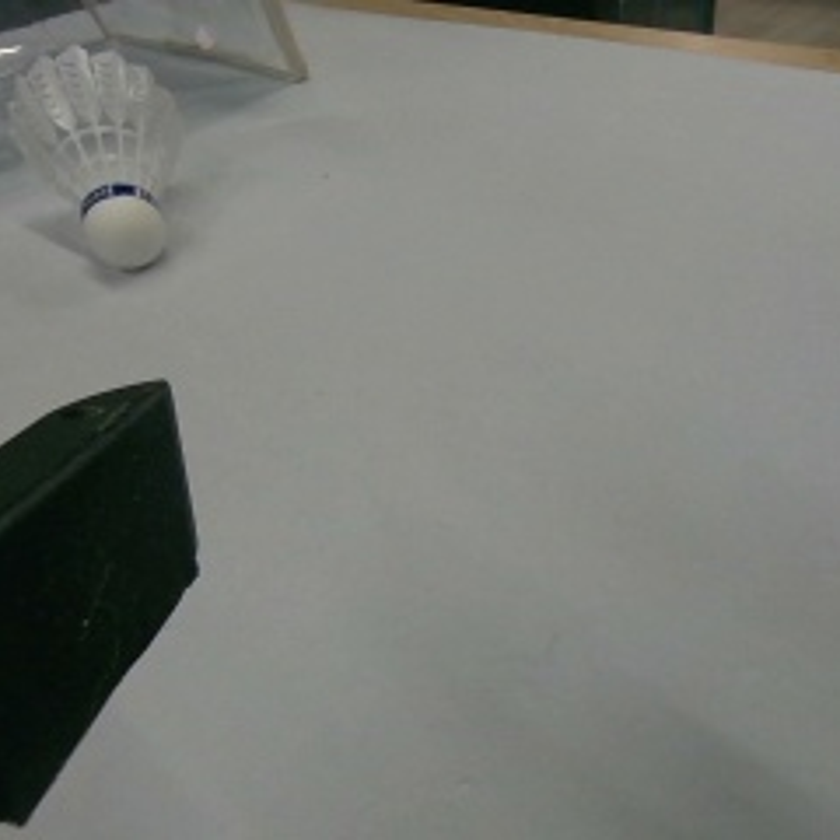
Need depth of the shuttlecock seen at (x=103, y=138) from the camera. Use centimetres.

27.5 centimetres, roughly.

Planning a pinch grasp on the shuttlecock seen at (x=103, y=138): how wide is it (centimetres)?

Best guess: 5.6 centimetres.

